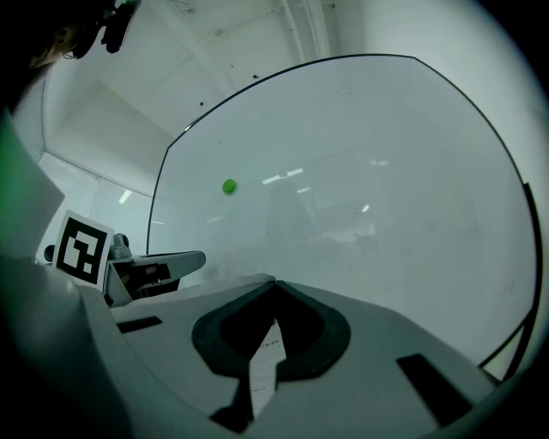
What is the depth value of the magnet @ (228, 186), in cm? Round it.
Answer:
23 cm
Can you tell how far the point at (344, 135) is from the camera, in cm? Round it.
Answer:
17 cm
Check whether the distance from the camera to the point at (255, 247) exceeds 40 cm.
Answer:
No
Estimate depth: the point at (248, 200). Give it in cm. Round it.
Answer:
22 cm
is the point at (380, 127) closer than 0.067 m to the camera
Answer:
No
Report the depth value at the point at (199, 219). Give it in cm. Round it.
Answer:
26 cm
